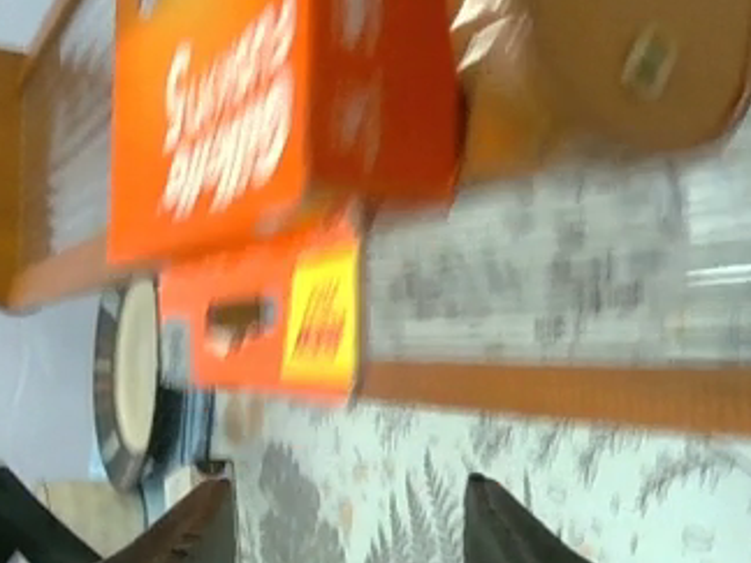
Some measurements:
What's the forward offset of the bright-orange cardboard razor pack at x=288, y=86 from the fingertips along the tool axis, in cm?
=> The bright-orange cardboard razor pack at x=288, y=86: 2.5 cm.
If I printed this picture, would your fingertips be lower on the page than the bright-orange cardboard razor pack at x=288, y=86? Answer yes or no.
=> Yes.
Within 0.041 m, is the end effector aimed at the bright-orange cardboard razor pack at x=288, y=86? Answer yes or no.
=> No.
